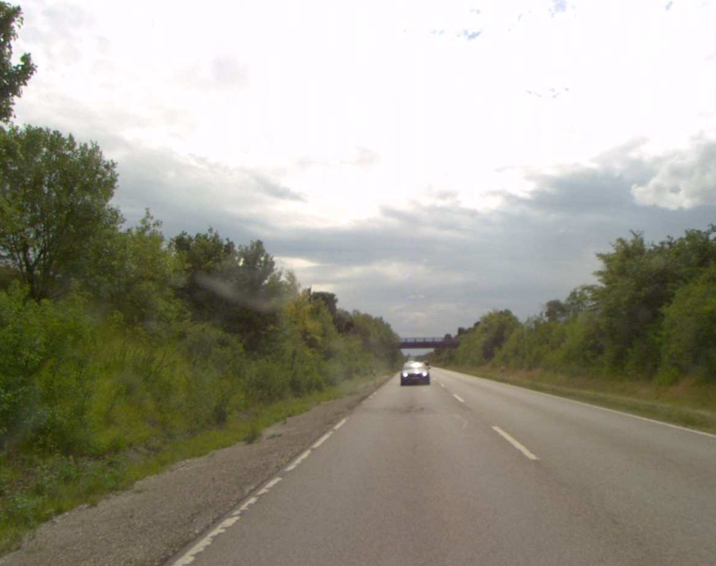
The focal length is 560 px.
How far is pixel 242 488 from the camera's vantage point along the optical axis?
764cm

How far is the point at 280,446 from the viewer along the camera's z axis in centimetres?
1199

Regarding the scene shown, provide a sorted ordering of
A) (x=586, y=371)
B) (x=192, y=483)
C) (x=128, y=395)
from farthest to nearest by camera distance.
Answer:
(x=586, y=371)
(x=128, y=395)
(x=192, y=483)

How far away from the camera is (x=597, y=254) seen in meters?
32.4

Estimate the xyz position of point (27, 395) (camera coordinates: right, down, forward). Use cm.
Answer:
(-536, 190, 952)

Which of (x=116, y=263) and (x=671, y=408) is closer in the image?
(x=671, y=408)

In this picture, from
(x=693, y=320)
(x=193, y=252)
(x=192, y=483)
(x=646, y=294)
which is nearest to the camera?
(x=192, y=483)

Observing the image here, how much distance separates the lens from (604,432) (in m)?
10.8

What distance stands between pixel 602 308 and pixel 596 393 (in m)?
11.3

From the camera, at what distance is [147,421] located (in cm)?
1325

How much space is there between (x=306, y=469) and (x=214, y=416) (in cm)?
806

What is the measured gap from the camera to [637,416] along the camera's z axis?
1336 centimetres

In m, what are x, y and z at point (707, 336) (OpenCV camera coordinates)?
(11.89, 1.79, 17.67)

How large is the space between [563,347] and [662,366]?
732 inches

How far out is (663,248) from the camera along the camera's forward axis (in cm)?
2703

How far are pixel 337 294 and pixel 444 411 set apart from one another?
52.3m

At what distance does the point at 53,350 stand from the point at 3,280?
251 inches

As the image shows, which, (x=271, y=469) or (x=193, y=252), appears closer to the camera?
(x=271, y=469)

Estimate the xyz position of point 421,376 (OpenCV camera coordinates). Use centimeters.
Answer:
(439, 620, 3563)

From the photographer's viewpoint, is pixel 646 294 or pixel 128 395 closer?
pixel 128 395

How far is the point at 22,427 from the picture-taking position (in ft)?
30.2

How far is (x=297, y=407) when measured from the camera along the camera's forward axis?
65.4 feet

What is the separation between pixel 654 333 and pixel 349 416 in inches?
575
